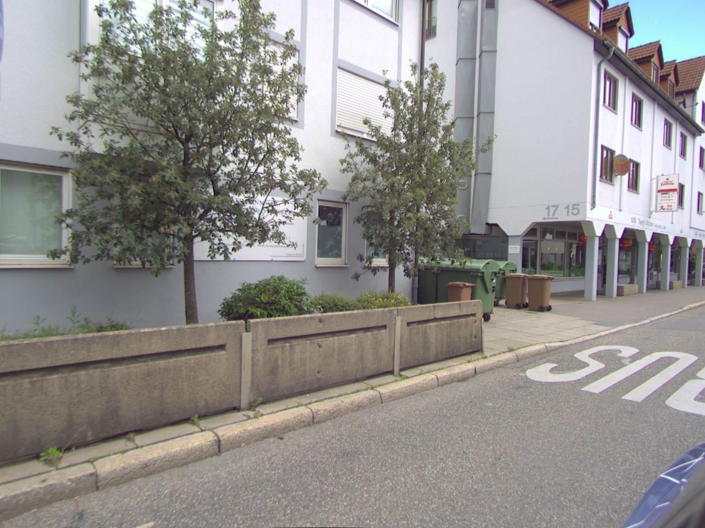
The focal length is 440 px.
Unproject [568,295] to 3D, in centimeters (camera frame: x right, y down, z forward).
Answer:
(893, 126, 1889)

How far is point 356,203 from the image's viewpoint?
32.8 feet

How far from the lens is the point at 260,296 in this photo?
6.13 metres

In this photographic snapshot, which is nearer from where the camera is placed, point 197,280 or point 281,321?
point 281,321

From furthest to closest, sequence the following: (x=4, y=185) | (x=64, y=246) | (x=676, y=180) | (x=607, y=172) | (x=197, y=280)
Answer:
1. (x=676, y=180)
2. (x=607, y=172)
3. (x=197, y=280)
4. (x=4, y=185)
5. (x=64, y=246)

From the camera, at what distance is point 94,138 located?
5688 mm

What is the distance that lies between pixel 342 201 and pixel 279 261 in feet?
7.01

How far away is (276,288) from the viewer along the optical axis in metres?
6.34

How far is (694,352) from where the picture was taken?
799cm

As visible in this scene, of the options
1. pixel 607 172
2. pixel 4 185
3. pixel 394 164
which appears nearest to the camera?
pixel 4 185

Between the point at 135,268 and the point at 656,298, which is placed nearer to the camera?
the point at 135,268

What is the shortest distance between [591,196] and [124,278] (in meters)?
15.9

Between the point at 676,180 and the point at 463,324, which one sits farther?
the point at 676,180

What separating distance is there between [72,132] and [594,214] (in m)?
17.0

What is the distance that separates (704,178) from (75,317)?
1383 inches

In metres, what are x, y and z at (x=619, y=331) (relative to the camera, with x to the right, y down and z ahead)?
(5.97, 1.46, 10.27)

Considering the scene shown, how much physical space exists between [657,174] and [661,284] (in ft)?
24.6

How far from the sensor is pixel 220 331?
746 cm

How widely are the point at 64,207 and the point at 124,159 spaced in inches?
51.1

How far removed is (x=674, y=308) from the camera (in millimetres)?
15598

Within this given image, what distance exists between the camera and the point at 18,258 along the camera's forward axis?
566cm

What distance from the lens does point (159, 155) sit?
5.14 metres

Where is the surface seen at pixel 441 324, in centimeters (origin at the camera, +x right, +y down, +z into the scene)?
(121, 79, 609)
